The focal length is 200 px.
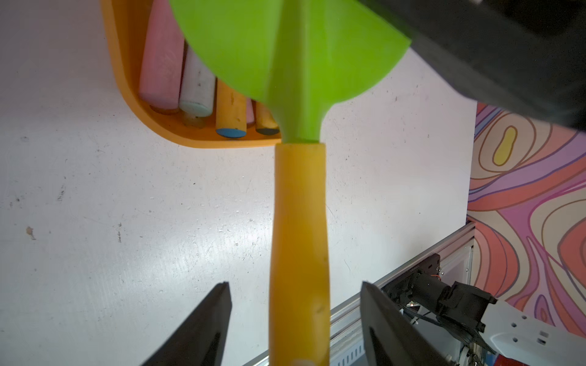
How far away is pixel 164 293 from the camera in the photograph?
0.725 ft

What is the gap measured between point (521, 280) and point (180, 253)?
80.6 centimetres

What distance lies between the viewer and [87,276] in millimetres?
187

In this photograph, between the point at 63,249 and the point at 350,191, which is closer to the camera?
the point at 63,249

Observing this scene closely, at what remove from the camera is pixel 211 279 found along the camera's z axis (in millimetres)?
244

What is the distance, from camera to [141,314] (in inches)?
8.37

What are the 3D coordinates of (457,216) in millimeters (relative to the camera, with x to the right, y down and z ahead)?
(429, 91, 537)

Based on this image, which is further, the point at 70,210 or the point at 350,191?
the point at 350,191

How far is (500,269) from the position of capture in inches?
22.52

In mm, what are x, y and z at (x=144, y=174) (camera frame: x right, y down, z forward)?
(-144, -5, 197)

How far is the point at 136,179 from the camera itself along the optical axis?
0.638ft

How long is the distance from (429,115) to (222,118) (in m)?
0.421

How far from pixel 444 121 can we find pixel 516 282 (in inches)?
18.66

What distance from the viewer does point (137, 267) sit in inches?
8.08

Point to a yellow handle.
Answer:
(298, 237)

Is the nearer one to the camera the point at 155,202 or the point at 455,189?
the point at 155,202

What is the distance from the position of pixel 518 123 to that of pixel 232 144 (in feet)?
2.236

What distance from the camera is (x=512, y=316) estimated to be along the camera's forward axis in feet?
0.997
